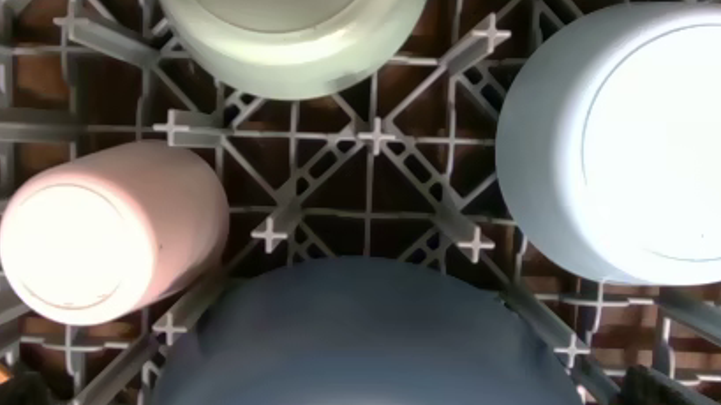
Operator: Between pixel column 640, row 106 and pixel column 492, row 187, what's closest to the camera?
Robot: pixel column 640, row 106
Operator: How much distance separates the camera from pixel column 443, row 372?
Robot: 20.1 cm
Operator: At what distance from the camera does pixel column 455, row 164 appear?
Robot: 28.8 cm
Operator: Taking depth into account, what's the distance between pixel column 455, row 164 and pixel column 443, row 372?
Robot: 11.8 cm
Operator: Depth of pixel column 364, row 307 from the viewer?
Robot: 21.6 cm
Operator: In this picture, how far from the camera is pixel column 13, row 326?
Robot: 28.8 cm
